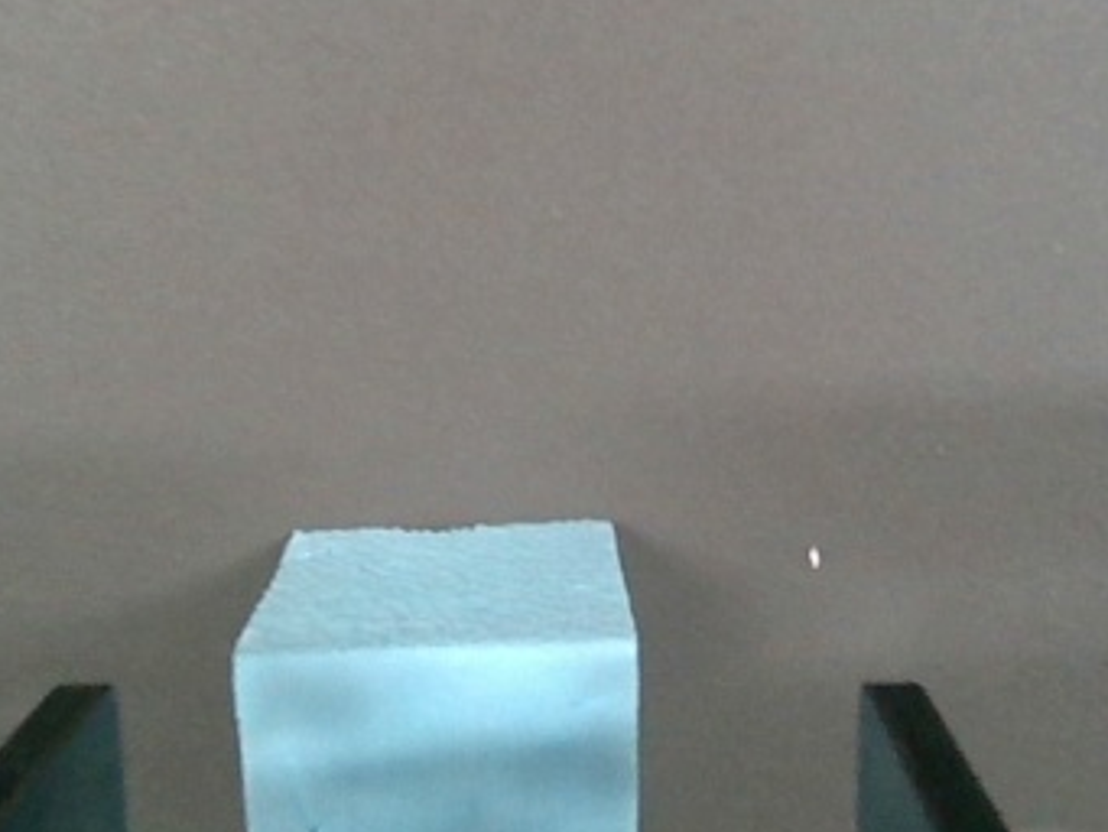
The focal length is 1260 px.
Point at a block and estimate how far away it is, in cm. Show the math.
Position in the image: (433, 684)
Endpoints: (247, 797), (636, 775)
Apparent span = √((636 − 247)² + (797 − 775)²) = 390 px
True span ≈ 5.5 cm
Depth = focal length × true span / apparent span = 1260 × 5.5 / 390 = 17.8 cm
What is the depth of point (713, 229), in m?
0.236
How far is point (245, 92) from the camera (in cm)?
22.8
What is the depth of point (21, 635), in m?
0.236
